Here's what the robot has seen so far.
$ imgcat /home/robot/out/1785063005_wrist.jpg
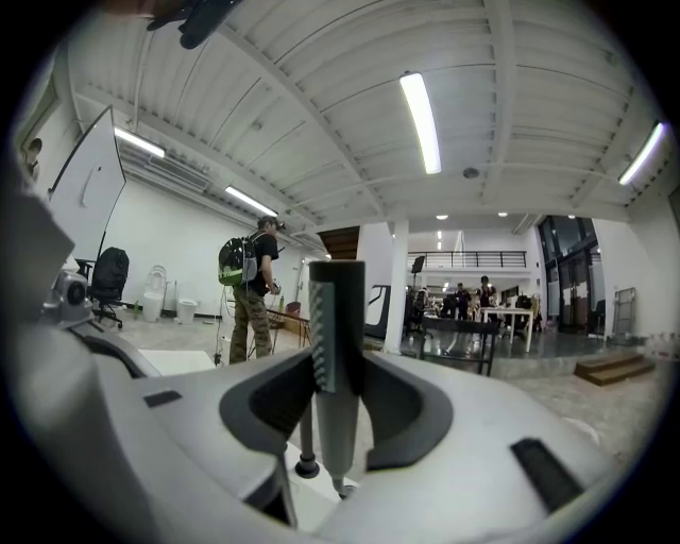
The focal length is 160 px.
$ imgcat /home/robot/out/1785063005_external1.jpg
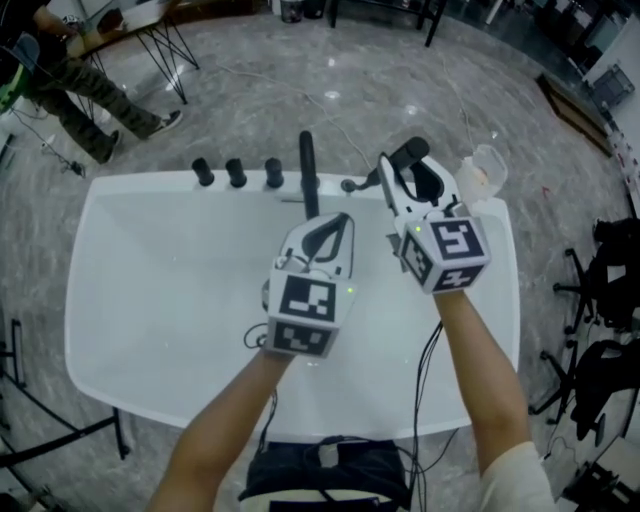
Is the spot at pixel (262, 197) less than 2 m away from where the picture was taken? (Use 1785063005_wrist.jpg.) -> nope
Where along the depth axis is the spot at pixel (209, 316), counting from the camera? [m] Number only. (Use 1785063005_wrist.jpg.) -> 3.15
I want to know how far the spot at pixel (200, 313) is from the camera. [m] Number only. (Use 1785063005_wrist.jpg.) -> 2.97
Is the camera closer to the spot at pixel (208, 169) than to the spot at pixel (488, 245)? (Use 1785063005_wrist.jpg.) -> yep
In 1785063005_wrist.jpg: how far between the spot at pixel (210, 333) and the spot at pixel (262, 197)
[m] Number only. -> 2.85
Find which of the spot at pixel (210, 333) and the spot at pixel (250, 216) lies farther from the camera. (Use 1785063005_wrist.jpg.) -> spot at pixel (250, 216)
